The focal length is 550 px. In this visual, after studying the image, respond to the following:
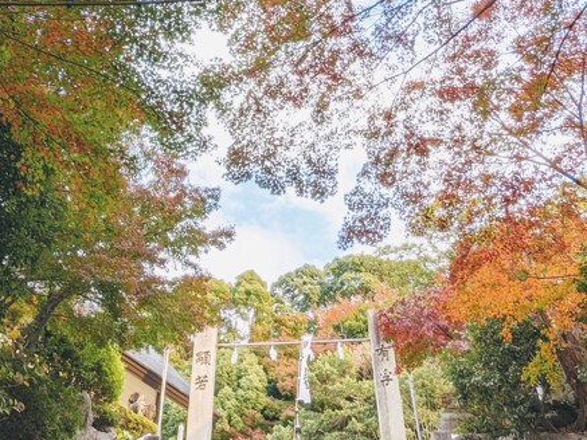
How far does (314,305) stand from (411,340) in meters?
19.9

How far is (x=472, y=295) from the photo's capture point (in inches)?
320

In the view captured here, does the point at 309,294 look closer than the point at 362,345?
No

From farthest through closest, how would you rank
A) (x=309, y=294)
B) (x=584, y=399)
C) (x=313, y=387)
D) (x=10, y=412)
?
(x=309, y=294), (x=313, y=387), (x=584, y=399), (x=10, y=412)

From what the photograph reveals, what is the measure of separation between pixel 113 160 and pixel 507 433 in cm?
865

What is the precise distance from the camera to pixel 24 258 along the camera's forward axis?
16.2ft

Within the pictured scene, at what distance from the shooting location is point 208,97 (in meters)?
5.99

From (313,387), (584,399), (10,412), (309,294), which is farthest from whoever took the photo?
(309,294)

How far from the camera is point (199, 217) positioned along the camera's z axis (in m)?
9.61

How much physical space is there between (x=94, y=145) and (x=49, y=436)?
4.56 metres

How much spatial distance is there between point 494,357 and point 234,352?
568 inches

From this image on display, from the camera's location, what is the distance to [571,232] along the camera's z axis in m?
7.90

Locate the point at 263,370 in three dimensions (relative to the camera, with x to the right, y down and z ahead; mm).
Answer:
(-1267, 5871, 23831)

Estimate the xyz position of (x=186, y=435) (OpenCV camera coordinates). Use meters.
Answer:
(-3.25, 6.18, 17.63)

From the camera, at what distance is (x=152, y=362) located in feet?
69.3

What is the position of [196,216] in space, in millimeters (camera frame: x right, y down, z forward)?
(-1678, -146, 9546)

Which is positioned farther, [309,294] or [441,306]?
[309,294]

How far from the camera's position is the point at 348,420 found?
21621 mm

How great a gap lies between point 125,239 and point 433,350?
7.19 m

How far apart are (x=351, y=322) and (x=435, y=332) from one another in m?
13.7

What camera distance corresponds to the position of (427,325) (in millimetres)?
11723

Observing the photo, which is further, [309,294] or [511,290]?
[309,294]

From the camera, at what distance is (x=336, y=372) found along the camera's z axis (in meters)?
22.7
